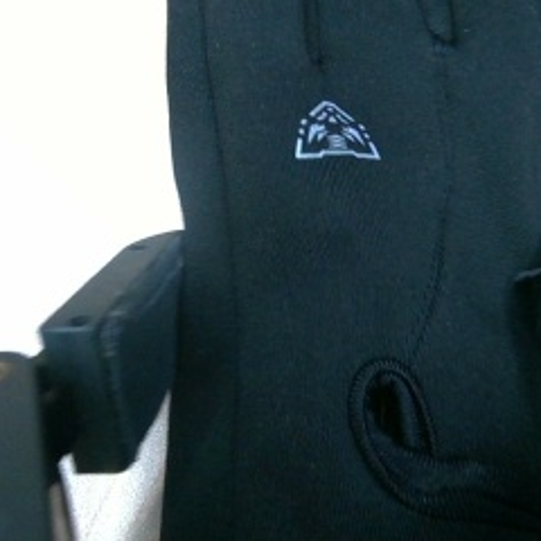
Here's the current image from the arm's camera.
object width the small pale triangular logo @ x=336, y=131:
1.4 centimeters
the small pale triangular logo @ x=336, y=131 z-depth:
10.0 centimeters
